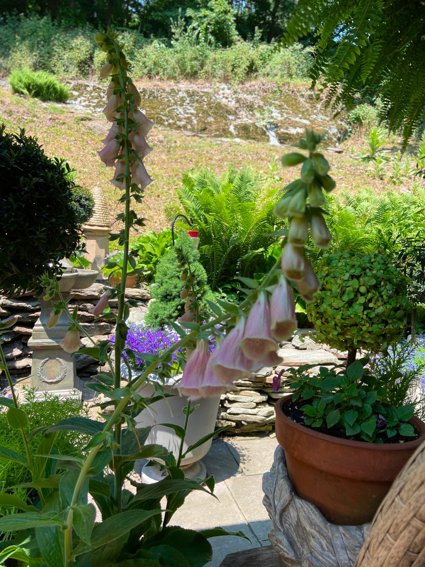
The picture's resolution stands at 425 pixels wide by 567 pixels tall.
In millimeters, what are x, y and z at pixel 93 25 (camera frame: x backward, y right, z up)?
(-14000, -4193, 9071)

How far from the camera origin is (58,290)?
3.40 ft

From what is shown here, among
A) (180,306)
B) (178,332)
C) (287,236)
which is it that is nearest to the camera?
(287,236)

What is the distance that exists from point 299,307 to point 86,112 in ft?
25.4

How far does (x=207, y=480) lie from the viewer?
3.64 ft

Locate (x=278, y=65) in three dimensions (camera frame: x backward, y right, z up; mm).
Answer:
(-11773, 1935, 6443)

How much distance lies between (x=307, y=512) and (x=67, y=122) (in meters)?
8.84

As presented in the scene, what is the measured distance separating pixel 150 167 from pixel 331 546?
7.38 m

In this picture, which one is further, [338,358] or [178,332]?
[338,358]

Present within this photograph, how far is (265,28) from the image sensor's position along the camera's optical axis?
14672 millimetres

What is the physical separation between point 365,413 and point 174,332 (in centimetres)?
156

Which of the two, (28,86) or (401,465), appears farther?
(28,86)

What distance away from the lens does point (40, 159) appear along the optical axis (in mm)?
1976

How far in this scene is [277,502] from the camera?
134 cm

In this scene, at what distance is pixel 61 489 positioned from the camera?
0.77 metres

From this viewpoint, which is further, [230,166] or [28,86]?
[28,86]

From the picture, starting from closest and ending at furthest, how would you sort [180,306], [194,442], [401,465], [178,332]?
[178,332] < [401,465] < [194,442] < [180,306]

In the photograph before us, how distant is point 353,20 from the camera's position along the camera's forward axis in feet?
2.57

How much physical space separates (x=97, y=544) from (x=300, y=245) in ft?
2.14

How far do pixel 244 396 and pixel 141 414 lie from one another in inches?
38.4

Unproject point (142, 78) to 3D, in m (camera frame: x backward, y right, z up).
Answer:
(-11.30, -1.99, 5.81)

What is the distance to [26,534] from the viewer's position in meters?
1.02

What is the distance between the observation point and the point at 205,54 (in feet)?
38.8
